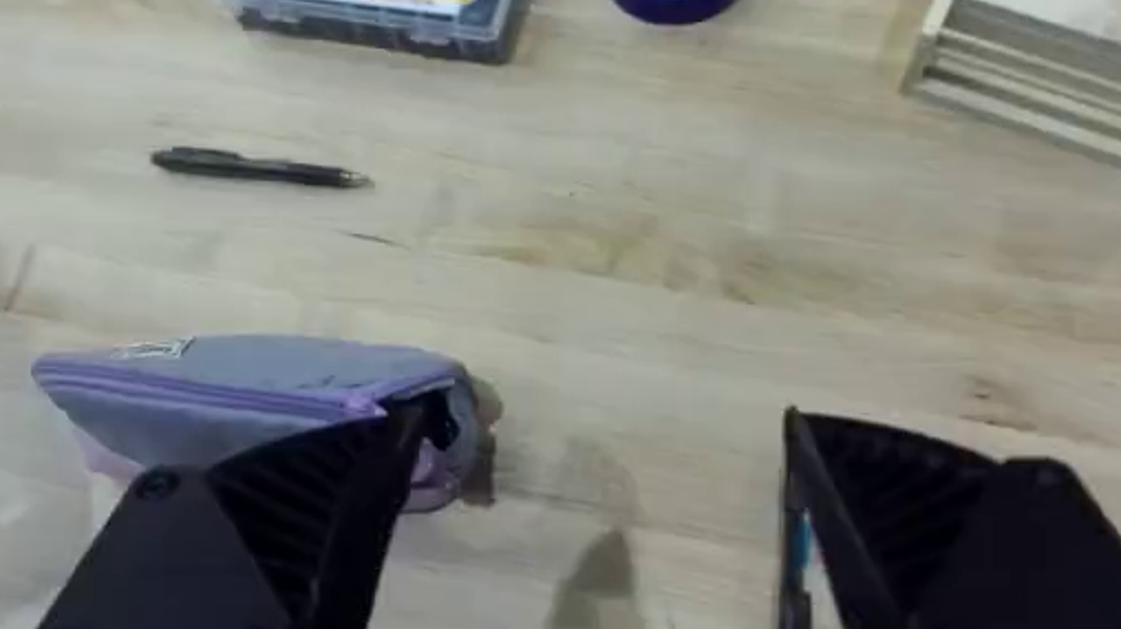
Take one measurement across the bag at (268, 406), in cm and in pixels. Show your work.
Actual size ≈ 22.1 cm
Endpoints: (31, 367), (480, 441)
Apparent size = √((480 − 31)² + (441 − 367)²) = 455 px
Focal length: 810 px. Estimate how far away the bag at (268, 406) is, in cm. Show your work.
Distance from the camera = focal length × actual size ÷ apparent size = 810 × 22.1 ÷ 455 = 39.3 cm
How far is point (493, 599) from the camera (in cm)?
41.8
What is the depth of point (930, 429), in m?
0.429
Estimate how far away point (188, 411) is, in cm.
37.4
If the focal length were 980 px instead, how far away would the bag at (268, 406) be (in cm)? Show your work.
Distance from the camera = focal length × actual size ÷ apparent size = 980 × 22.1 ÷ 455 = 47.6 cm
